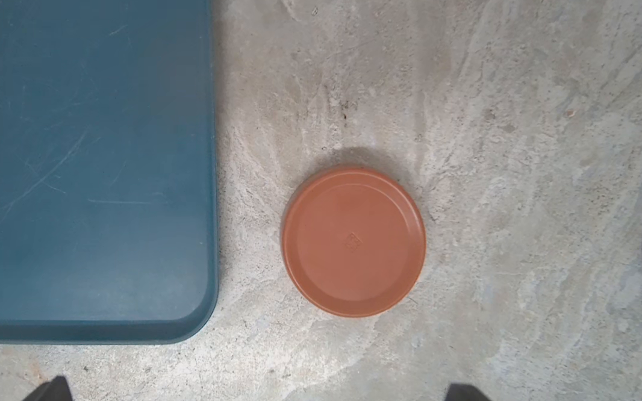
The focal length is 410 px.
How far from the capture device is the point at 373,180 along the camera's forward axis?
0.242 m

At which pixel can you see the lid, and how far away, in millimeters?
(352,241), 242 millimeters

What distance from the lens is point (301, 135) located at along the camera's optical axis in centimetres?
25.1

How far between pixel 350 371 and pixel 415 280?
71 mm

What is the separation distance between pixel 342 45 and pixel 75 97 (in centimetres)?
17.1

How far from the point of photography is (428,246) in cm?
26.4

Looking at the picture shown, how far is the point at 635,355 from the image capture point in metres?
0.278

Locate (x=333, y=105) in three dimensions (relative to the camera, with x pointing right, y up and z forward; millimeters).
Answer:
(6, 55, 251)

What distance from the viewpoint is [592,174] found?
0.265m

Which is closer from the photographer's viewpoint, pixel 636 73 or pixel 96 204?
pixel 96 204

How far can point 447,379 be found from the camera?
0.273 m

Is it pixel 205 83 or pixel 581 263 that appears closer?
pixel 205 83

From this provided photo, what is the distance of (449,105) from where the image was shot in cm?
25.6

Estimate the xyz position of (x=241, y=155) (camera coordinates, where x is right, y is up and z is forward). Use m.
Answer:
(-0.052, 0.027, 0.249)

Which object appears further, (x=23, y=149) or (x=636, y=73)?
(x=636, y=73)

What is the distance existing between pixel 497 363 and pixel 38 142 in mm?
314

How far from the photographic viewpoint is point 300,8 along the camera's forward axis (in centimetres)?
24.3

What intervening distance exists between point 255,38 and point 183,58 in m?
0.047
